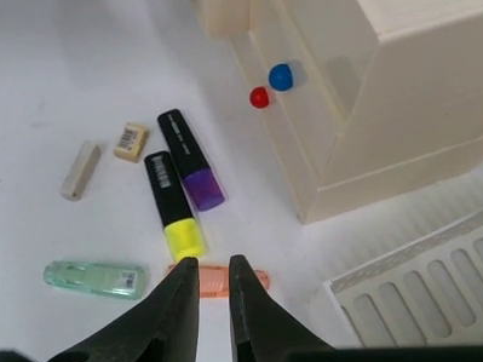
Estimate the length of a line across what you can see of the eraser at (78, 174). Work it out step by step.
True size ≈ 5.6 cm
Edge pixels: (67, 199), (94, 143)
Size in pixels = sqrt((94 - 67)^2 + (199 - 143)^2) = 62 px
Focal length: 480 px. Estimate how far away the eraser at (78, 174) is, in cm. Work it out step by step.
Depth = focal length * true size / size in pixels = 480 * 5.6 / 62 = 43.4 cm
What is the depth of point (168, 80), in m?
0.479
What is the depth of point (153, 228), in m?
0.422
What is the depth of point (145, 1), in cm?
51.7
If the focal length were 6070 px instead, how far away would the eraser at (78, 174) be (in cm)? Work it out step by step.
Depth = focal length * true size / size in pixels = 6070 * 5.6 / 62 = 548.3 cm
